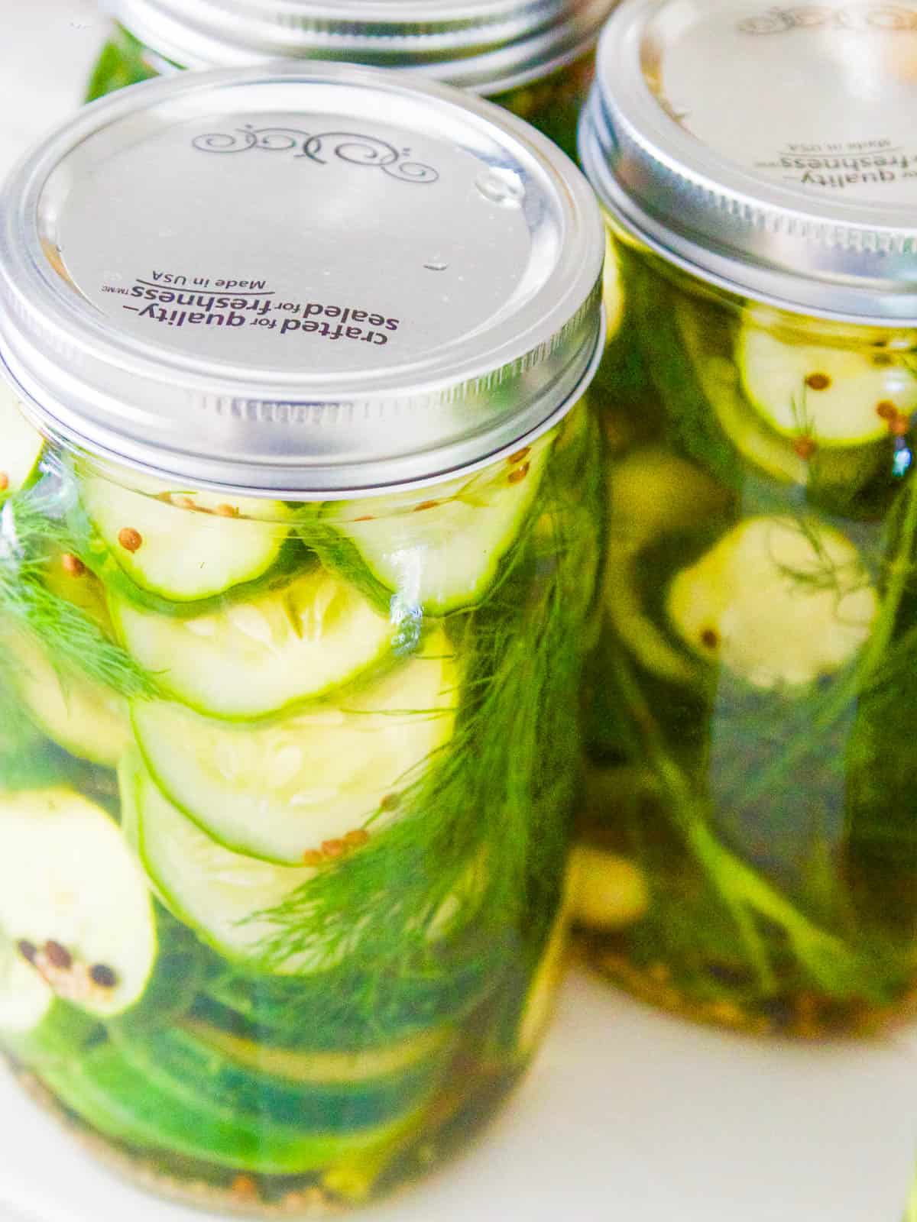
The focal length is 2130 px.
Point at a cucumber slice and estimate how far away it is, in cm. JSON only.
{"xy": [192, 1117], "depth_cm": 34.3}
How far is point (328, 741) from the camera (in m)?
0.300
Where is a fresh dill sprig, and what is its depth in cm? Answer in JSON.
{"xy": [472, 785], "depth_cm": 32.0}
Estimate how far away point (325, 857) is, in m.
0.310
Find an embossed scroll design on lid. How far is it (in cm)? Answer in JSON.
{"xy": [321, 150], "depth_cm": 32.2}
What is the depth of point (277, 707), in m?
0.294
